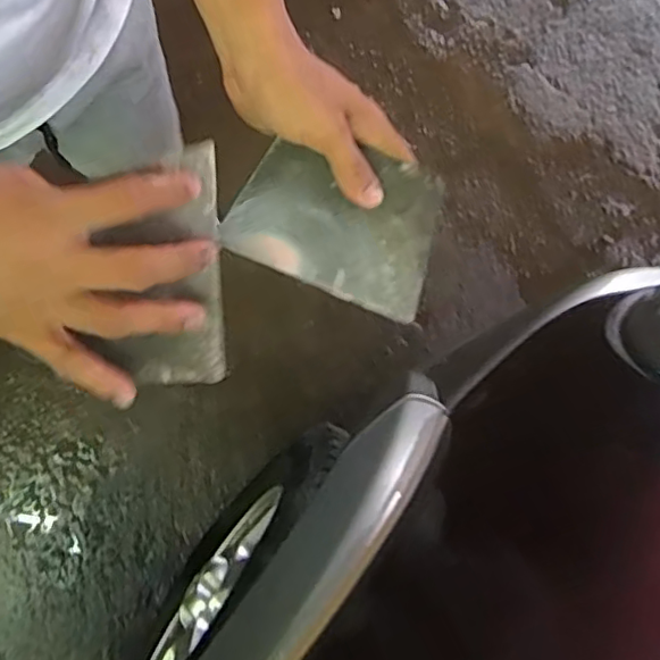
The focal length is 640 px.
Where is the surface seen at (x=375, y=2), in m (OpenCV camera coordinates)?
(0.115, -0.828, 1.528)

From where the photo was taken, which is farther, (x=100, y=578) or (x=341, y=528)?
(x=100, y=578)

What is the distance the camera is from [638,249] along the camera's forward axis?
155.9 cm

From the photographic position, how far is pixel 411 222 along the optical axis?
1.440 feet

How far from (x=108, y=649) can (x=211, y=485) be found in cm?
34.4

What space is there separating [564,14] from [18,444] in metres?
1.621

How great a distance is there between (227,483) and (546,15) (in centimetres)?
135.1

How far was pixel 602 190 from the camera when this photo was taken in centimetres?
156.2

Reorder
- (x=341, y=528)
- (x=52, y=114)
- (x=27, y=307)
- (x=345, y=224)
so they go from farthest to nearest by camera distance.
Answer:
(x=341, y=528), (x=52, y=114), (x=345, y=224), (x=27, y=307)

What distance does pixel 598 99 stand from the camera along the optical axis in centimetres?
158.1

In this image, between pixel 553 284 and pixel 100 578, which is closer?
pixel 100 578

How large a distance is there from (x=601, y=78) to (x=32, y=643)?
1.748 m

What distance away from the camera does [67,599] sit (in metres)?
1.262

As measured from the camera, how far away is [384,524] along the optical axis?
0.620m

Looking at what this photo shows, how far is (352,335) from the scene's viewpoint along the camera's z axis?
144.0cm

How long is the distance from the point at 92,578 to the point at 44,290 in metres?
1.144

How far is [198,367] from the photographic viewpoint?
1.280 feet

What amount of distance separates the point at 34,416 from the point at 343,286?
3.505 ft

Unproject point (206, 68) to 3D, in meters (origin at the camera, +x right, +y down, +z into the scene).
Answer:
(-0.293, -0.619, 1.406)

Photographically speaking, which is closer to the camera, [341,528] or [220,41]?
[220,41]

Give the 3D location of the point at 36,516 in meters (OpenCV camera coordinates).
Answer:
(-0.586, 0.363, 1.268)

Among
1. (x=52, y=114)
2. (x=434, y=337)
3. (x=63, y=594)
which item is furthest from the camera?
(x=434, y=337)

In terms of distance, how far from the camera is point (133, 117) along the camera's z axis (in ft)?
2.270
